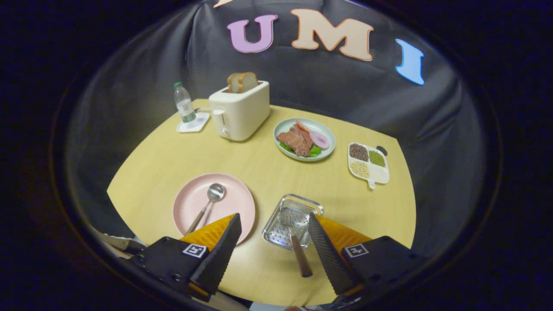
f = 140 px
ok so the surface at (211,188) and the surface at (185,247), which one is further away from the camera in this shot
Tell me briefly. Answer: That would be the surface at (211,188).
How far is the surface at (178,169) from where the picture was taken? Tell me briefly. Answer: 36.5 cm.
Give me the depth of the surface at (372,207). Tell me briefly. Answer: 29.5 cm from the camera.
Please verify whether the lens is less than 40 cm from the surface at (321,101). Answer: Nope
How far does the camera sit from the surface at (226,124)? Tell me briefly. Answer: The depth is 38.9 cm.
